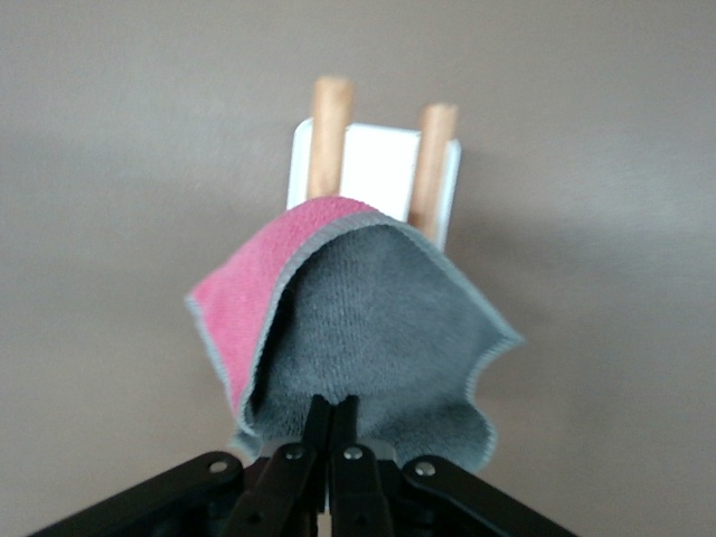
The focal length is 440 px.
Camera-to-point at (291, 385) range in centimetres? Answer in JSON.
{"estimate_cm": 16.1}
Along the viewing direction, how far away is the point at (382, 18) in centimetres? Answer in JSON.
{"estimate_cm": 27.2}
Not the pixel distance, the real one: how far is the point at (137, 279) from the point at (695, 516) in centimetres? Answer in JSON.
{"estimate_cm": 45.9}
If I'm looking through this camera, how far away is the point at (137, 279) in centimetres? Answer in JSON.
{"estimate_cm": 30.9}
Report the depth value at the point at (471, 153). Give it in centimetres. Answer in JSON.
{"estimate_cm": 28.7}
